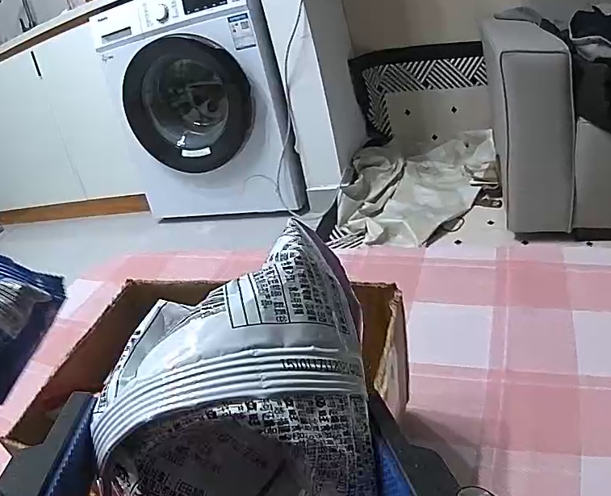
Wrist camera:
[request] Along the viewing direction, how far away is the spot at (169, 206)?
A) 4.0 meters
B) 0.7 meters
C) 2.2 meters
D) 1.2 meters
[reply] C)
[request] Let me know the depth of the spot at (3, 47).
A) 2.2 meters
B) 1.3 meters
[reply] A)
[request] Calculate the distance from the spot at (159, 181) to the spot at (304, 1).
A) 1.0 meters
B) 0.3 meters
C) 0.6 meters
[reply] A)
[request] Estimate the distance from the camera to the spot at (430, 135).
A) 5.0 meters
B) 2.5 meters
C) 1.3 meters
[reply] B)
